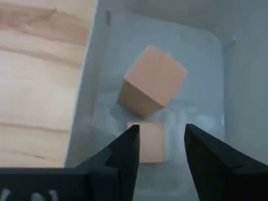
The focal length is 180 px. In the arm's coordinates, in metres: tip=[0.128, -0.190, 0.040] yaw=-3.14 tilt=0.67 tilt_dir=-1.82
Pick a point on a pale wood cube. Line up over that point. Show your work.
Pale wood cube: at (151, 81)
Where the gripper would land: (153, 136)
Error right in the image ≈ -0.008 m
Error up in the image ≈ 0.032 m
Image right, in the arm's axes = (cos(yaw), sin(yaw)) = (cos(-3.14), sin(-3.14)) = (-1.000, -0.002)
Image up, in the arm's axes = (-sin(yaw), cos(yaw)) = (0.002, -1.000)
Move = error right × image right + error up × image up = -0.008 × (-1.000, -0.002) + 0.032 × (0.002, -1.000) = (0.008, -0.032) m
New position = tip + move = (0.128, -0.190) + (0.008, -0.032) = (0.136, -0.222) m
Length of the move = √(0.008² + (-0.032)²) = 0.033 m
Lined up already (within 0.02 m)? 0.033 ≥ 0.02, so no
